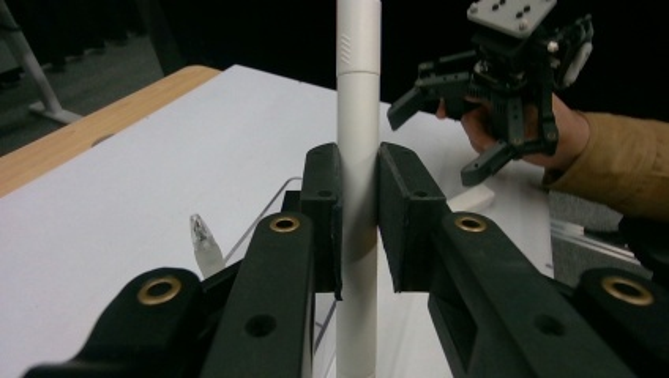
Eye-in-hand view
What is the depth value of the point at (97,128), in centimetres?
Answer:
Roughly 45.7 centimetres from the viewpoint.
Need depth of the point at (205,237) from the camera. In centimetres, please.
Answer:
Estimated at 15.5 centimetres.
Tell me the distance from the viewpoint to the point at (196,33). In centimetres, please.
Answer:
I'd estimate 120.3 centimetres.
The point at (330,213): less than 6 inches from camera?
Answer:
yes
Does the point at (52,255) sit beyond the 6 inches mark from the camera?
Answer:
yes
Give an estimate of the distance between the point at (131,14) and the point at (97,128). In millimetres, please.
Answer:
Roughly 2307 millimetres in a straight line.
